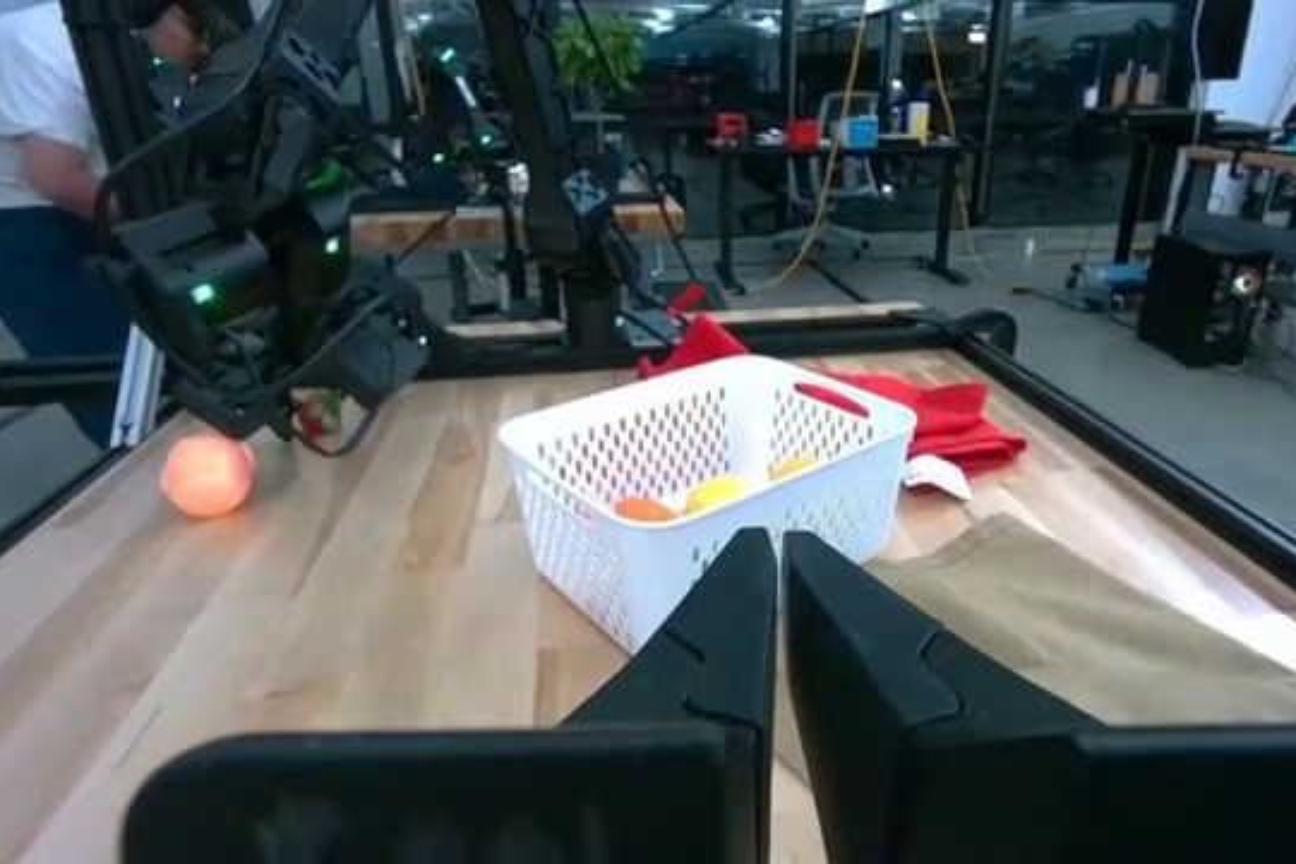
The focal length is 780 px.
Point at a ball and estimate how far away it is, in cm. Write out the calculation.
Location: (210, 466)
Endpoints: (162, 476), (253, 476)
Span in pixels = 253 − 162 = 91 px
Physical span ≈ 5.5 cm
Depth = focal length × physical span ÷ span in pixels = 780 × 5.5 ÷ 91 = 47.1 cm
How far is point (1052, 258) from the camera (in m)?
4.42
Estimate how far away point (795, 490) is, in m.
0.36
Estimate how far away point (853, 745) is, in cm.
7.0
